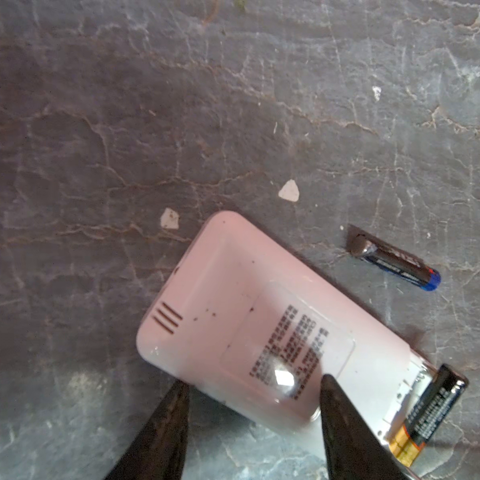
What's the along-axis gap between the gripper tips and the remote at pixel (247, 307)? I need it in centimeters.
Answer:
About 1.0 centimeters
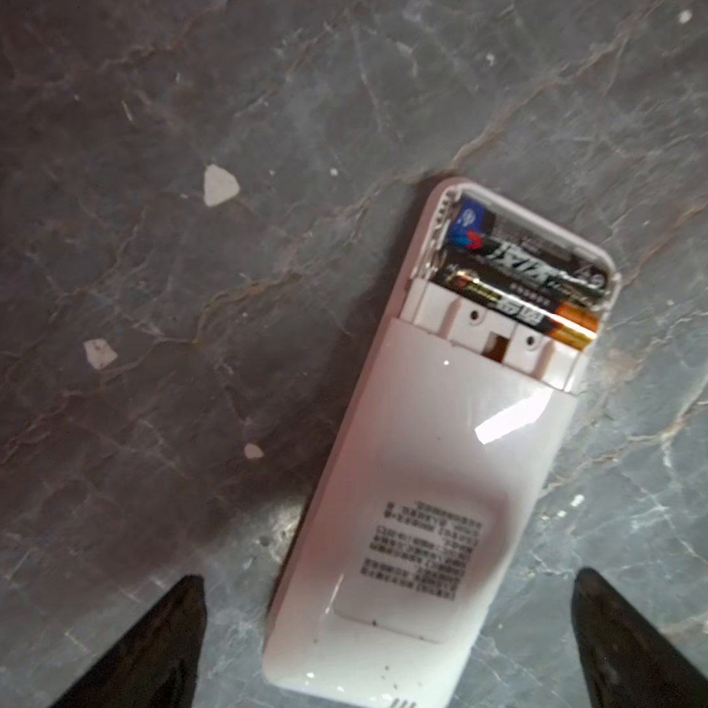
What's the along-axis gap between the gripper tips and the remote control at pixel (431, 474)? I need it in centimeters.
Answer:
About 2.1 centimeters
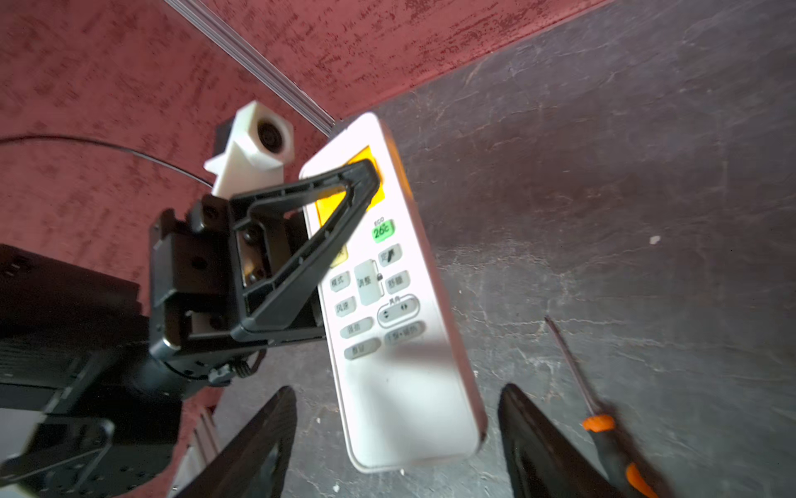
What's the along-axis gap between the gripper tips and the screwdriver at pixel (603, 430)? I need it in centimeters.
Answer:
About 5.1 centimeters
